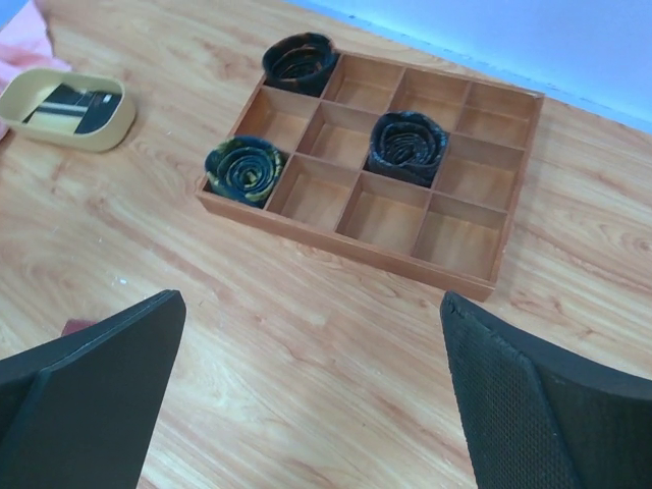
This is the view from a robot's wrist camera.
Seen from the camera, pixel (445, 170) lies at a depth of 54 cm.
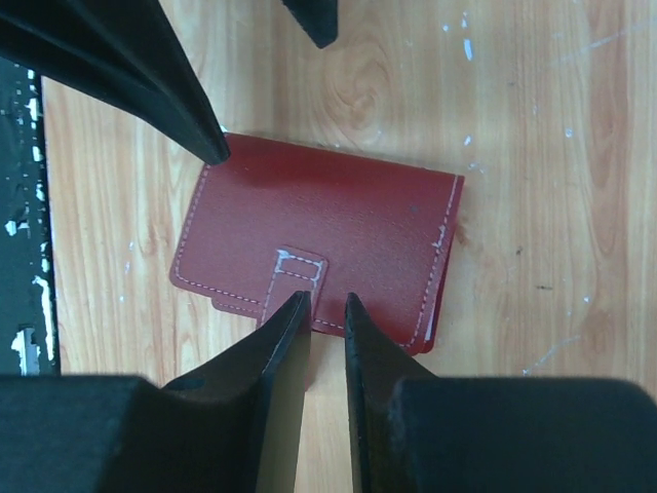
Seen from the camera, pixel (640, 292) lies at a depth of 18 cm.
